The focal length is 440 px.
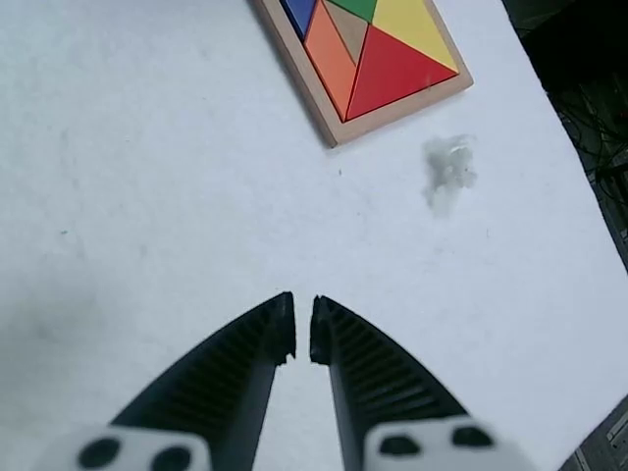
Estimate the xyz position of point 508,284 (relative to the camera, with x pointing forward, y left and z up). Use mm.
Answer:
(306, -128, -33)

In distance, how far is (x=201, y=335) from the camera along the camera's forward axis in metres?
0.213

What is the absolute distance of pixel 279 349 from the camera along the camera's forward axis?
0.123 m

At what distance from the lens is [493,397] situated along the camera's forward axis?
0.281 m

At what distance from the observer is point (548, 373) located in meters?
0.305

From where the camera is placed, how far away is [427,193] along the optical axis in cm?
29.1

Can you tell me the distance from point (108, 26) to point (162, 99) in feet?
0.143

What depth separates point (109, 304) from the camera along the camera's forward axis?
0.652 feet

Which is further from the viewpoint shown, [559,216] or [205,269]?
[559,216]

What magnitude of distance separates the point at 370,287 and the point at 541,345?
0.140 meters

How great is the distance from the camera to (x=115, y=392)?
19.3 cm

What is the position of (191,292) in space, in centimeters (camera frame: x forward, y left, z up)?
(21.5, 6.4, -2.8)

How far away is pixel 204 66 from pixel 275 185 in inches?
2.93

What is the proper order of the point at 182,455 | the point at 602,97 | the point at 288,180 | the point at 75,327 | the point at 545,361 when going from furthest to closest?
the point at 602,97
the point at 545,361
the point at 288,180
the point at 75,327
the point at 182,455

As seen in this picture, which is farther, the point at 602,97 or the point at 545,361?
the point at 602,97

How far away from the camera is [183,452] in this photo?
74 millimetres

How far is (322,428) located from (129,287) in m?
0.119

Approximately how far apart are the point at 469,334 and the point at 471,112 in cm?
15.8

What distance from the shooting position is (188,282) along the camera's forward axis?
0.215 m

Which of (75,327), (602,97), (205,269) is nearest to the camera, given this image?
(75,327)

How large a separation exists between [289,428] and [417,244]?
132 mm

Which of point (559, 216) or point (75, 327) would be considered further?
point (559, 216)

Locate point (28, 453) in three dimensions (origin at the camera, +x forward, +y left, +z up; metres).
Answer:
(0.176, 0.118, -0.087)
